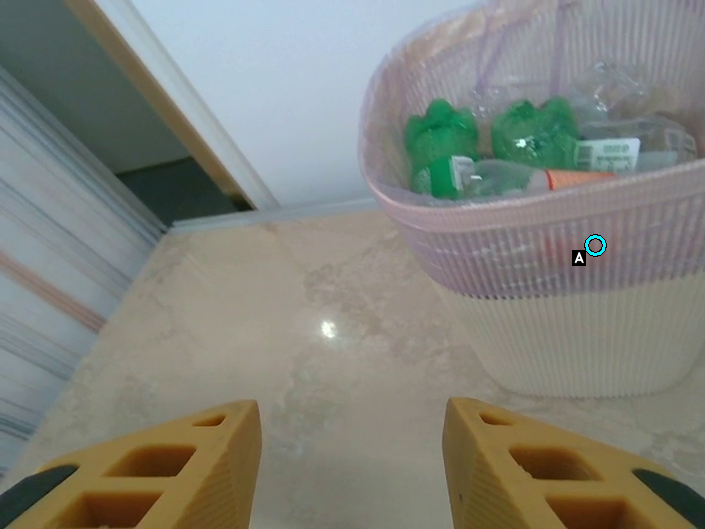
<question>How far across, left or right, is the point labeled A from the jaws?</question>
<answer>13.0 centimetres to the right or so.</answer>
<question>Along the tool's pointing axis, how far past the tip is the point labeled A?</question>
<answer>14.5 centimetres ahead.</answer>
